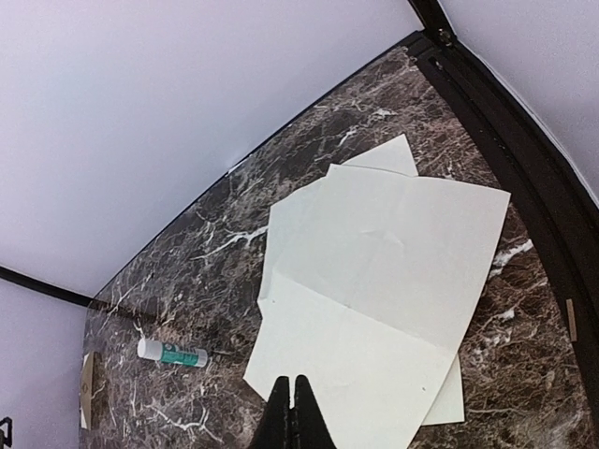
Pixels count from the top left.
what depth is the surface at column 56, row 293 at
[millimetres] Roughly 859mm
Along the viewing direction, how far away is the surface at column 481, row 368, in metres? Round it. Roughly 0.18m
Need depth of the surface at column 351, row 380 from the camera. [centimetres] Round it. Roughly 24cm
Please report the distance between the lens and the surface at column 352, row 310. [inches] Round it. Roughly 10in
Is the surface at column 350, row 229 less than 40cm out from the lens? Yes
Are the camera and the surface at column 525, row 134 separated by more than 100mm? Yes
